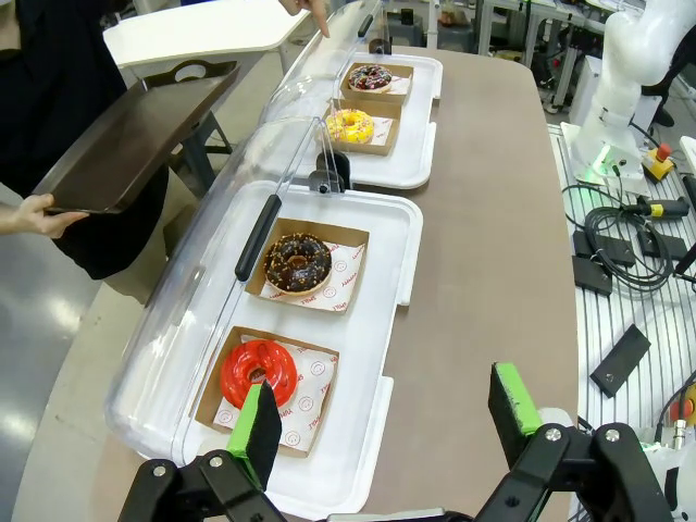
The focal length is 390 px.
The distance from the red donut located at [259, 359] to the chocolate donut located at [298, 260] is fifteen centimetres.
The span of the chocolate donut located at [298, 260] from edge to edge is nine centimetres.
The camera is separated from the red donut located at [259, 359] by forty-five centimetres.
